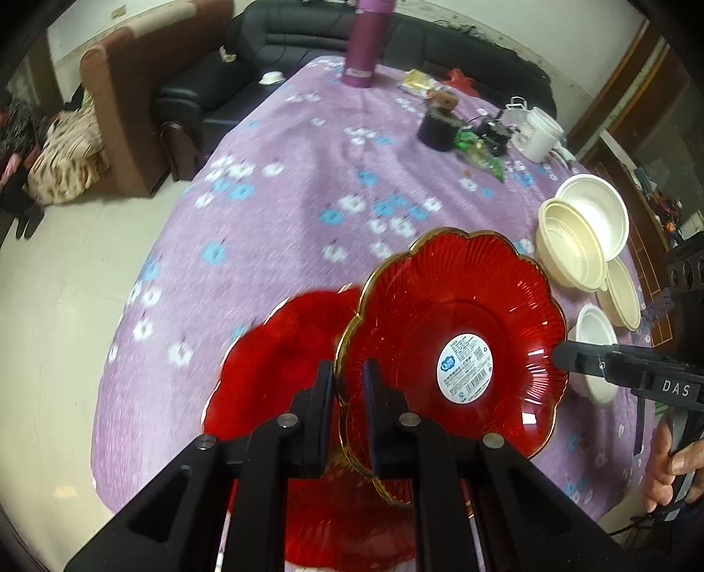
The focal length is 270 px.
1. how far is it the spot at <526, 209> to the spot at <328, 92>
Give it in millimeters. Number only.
378
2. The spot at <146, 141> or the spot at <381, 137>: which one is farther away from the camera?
spot at <146, 141>
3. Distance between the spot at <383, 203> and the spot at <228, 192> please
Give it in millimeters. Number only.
163
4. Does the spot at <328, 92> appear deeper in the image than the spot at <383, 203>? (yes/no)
yes
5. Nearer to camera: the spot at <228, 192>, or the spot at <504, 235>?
spot at <228, 192>
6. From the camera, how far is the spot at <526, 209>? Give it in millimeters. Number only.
335
